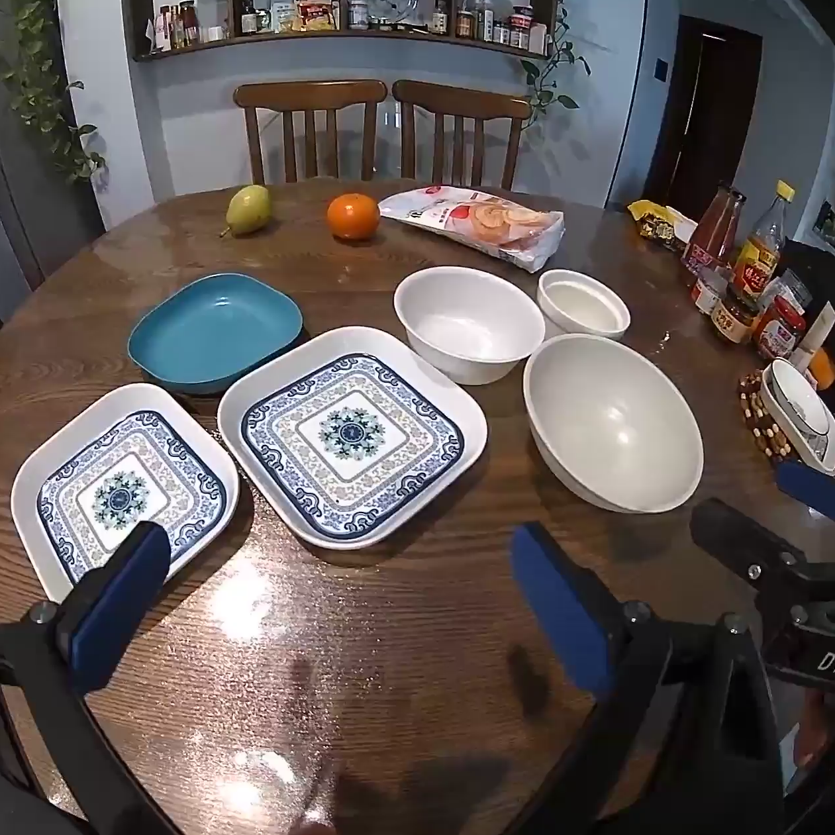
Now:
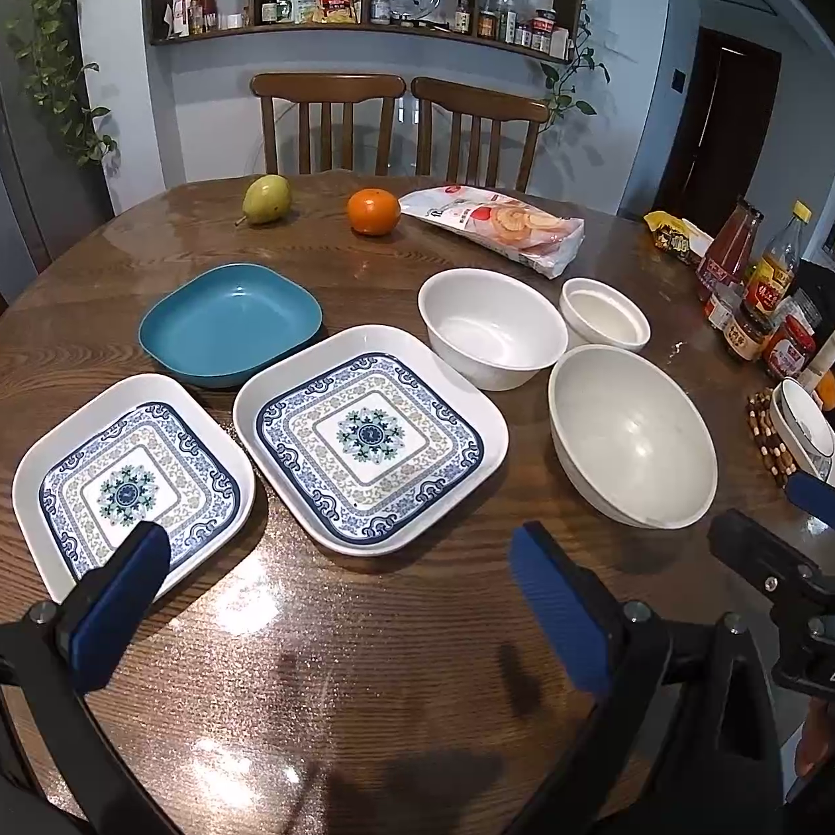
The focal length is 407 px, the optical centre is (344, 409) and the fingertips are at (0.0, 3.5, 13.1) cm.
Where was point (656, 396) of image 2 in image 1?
[639, 383]
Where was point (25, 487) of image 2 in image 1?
[23, 497]
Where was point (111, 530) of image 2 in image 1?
[105, 533]
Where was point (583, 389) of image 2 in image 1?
[561, 378]
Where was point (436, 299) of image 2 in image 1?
[411, 298]
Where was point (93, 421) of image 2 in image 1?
[86, 431]
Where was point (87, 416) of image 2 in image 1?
[80, 427]
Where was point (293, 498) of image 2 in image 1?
[277, 496]
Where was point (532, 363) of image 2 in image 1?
[510, 355]
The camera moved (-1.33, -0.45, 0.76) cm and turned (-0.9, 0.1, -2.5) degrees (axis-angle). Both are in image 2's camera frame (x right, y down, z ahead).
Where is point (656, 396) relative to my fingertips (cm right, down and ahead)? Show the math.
In image 1: (639, 383)
Lens distortion: too large to triangulate
Depth ≈ 23.9 cm
Right of the camera ≈ 23.4 cm
Down from the camera ≈ -0.9 cm
From the fingertips = (right, down, depth) - fingertips = (23.4, -0.9, 23.9) - (0.0, 3.5, 13.1) = (23.4, -4.4, 10.8) cm
Between the fingers? no
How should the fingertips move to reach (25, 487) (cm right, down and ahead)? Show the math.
In image 1: (23, 497)
Lens distortion: significant, but it mostly cancels in the depth
With the camera's turn undone = (23, 497) rotated by (0.9, -0.1, 2.5) degrees = (19, 476)
Disparity in y = 476 - 487 = -11 px
Pixels from centre = 476 - 409 = 67 px
Depth = (focal length · move down - pixels from centre · move ahead) / disparity = (407 · (-0.45) - 67 · 0.76) / (-11) = (-183.15 - 50.92) / (-11) = -234.07 / (-11) = 21.3 cm
Right of the camera ≈ -22.1 cm
Down from the camera ≈ 5.4 cm
From the fingertips = (right, down, depth) - fingertips = (-22.1, 5.4, 21.3) - (0.0, 3.5, 13.1) = (-22.1, 1.9, 8.2) cm
Between the fingers? no
